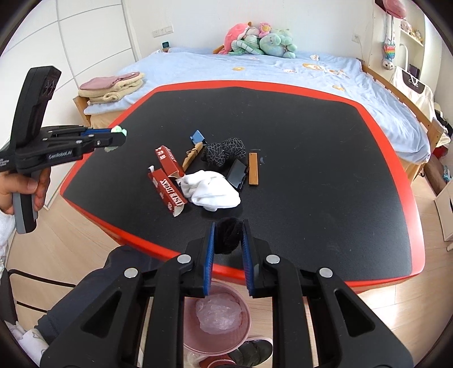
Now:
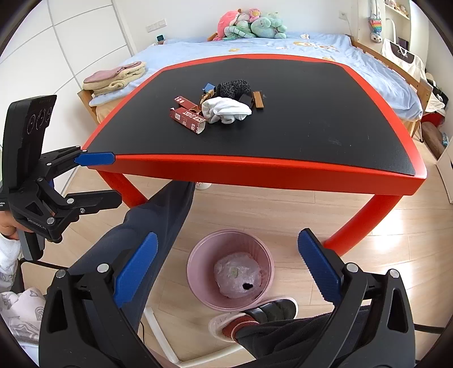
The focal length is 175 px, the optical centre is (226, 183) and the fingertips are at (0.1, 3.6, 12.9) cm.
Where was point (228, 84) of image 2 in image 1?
[217, 147]
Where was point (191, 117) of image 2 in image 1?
[168, 192]
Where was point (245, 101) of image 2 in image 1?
[235, 175]
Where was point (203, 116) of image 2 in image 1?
[182, 194]
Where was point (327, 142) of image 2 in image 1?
[325, 249]
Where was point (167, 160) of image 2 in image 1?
[137, 245]
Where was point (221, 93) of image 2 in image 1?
[208, 160]
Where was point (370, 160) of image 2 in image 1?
[369, 268]
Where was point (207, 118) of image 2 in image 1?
[186, 197]
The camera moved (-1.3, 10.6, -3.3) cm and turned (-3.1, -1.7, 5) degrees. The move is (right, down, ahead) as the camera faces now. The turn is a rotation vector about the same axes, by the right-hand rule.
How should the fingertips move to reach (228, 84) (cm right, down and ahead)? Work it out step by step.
In image 1: (217, 147)
Lens distortion: too large to triangulate
Estimated depth ≈ 25.5 cm
Right of the camera ≈ 0.3 cm
Down from the camera ≈ -16.5 cm
Offset = (right, down, depth) − fingertips = (0.3, -16.5, 25.5) − (0.1, 3.6, 12.9) = (0.2, -20.1, 12.6) cm
Between the fingers? no
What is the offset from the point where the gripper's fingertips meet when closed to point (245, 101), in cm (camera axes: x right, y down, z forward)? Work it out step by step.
In image 1: (235, 175)
Lens distortion: too large to triangulate
Estimated depth ≈ 26.0 cm
Right of the camera ≈ 3.0 cm
Down from the camera ≈ -13.4 cm
Offset = (right, down, depth) − fingertips = (3.0, -13.4, 26.0) − (0.1, 3.6, 12.9) = (2.9, -17.0, 13.1) cm
Between the fingers? no
